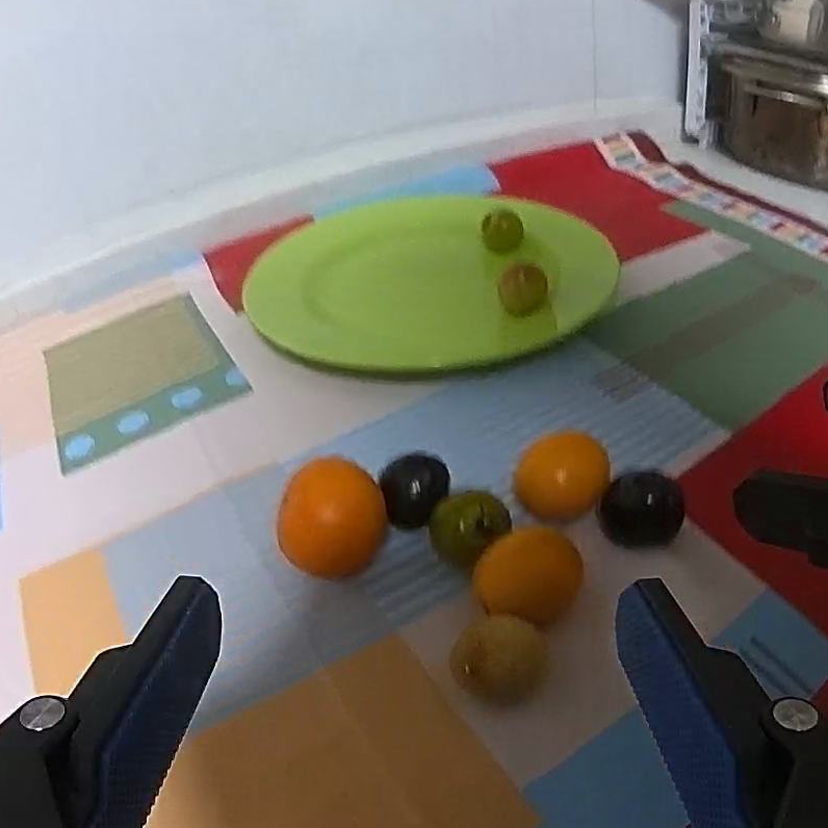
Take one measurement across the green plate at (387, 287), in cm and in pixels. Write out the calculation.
Physical size ~ 21.4 cm
Opposite edges: (242, 296), (618, 272)
Apparent size = sqrt((618 - 242)**2 + (296 - 272)**2) = 377 px
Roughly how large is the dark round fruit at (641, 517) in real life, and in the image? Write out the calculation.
Physical size ~ 2.7 cm
Opposite edges: (641, 470), (641, 547)
Apparent size = 547 - 470 = 77 px
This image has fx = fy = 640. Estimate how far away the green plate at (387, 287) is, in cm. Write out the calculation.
Distance from the camera = focal length * physical size / apparent size = 640 * 21.4 / 377 = 36.3 cm
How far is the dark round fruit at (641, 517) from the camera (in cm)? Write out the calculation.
Distance from the camera = focal length * physical size / apparent size = 640 * 2.7 / 77 = 22.4 cm
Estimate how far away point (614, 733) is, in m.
0.164
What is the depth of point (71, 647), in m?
0.200
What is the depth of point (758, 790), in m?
0.059
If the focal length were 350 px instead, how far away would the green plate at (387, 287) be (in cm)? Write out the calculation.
Distance from the camera = focal length * physical size / apparent size = 350 * 21.4 / 377 = 19.9 cm
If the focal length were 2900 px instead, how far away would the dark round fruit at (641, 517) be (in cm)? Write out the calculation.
Distance from the camera = focal length * physical size / apparent size = 2900 * 2.7 / 77 = 101.7 cm
